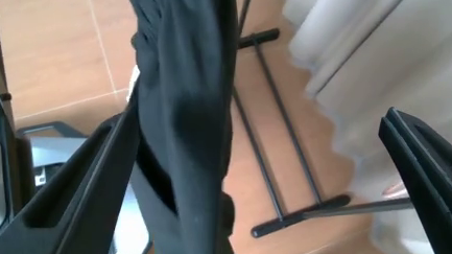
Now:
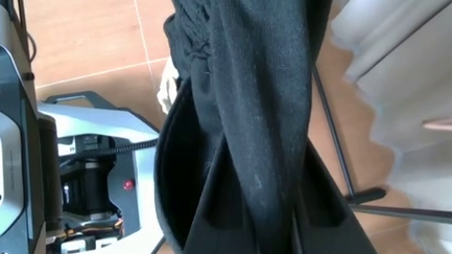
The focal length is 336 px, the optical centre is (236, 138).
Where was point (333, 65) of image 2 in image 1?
[292, 83]
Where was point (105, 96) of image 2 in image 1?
[74, 126]
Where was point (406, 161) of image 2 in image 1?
[365, 167]
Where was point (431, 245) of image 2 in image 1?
[392, 246]
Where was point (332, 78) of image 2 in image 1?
[292, 96]
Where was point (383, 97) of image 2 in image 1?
[339, 111]
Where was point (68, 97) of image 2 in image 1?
[36, 129]
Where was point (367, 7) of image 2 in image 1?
[316, 30]
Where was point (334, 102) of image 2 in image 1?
[295, 119]
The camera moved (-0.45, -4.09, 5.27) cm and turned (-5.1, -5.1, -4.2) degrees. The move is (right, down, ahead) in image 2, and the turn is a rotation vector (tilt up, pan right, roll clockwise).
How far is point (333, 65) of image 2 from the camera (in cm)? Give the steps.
Same point in image 1: (292, 83)
Lens distortion: small
Corrected for the turn = (292, 83) rotated by (5.1, 5.1, 4.2) degrees = (330, 56)
Parallax in y = 56 − 65 = -9 px, too small to triangulate
Depth ≈ 135.2 cm
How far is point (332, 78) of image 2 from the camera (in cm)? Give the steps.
Same point in image 1: (292, 96)
Lens distortion: small
Corrected for the turn = (292, 96) rotated by (5.1, 5.1, 4.2) degrees = (329, 70)
Parallax in y = 70 − 78 = -8 px, too small to triangulate
Depth ≈ 134.3 cm
